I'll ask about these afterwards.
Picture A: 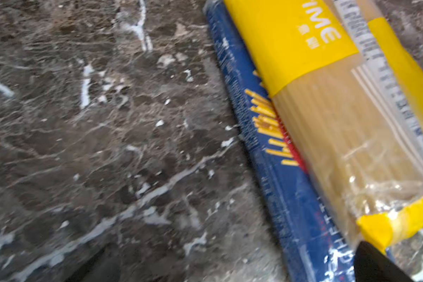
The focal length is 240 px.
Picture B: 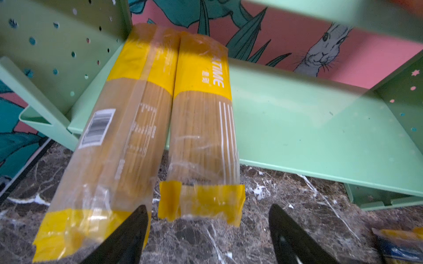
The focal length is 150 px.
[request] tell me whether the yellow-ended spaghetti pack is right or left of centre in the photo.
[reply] left
